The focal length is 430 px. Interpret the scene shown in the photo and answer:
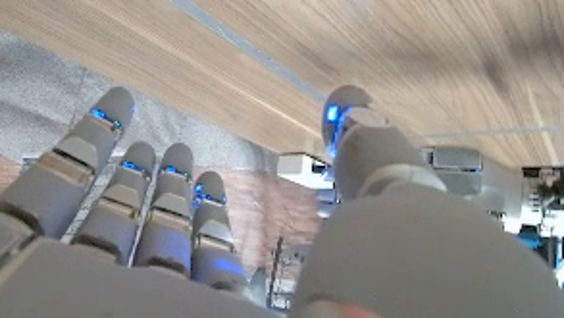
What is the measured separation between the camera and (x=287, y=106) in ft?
2.197

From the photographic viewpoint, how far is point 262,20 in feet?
1.430

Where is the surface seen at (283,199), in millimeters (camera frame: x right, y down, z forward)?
(0, 92, 1053)

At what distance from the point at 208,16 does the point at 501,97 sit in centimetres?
36.9

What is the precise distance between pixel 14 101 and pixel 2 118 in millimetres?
27

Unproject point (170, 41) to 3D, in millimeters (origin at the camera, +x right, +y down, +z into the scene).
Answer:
(-135, -130, 500)

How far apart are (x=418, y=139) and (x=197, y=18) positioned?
0.461m

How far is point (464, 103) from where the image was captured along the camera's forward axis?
0.583m

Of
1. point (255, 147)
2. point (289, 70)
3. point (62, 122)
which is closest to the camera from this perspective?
point (289, 70)

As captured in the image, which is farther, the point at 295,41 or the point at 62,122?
the point at 62,122

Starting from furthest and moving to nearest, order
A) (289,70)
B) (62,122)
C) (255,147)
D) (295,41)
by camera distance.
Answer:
1. (255,147)
2. (62,122)
3. (289,70)
4. (295,41)

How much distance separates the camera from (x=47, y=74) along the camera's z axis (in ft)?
1.898

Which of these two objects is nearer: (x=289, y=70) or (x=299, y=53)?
(x=299, y=53)

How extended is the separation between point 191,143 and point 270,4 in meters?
0.443

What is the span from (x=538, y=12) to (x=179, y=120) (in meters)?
0.565

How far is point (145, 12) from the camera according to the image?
1.449 feet

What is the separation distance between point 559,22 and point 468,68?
4.16 inches

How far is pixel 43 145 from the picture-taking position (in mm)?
574

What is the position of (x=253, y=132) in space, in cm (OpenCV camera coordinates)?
(-6.0, -4.8, 82.6)

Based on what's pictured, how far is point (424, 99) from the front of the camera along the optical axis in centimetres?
58.4

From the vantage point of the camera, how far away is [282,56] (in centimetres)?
51.1

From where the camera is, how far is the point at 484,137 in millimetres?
710
